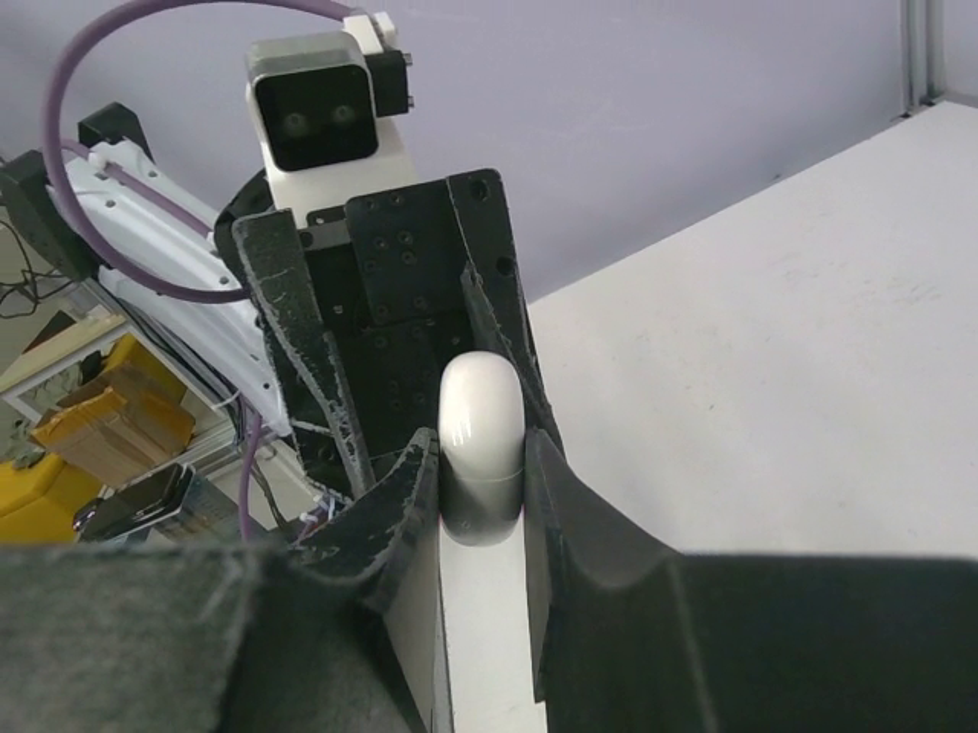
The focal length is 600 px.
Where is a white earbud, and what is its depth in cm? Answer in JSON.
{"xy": [480, 408], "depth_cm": 13.4}
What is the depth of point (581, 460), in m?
0.538
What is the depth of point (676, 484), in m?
0.474
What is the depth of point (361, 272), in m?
0.222
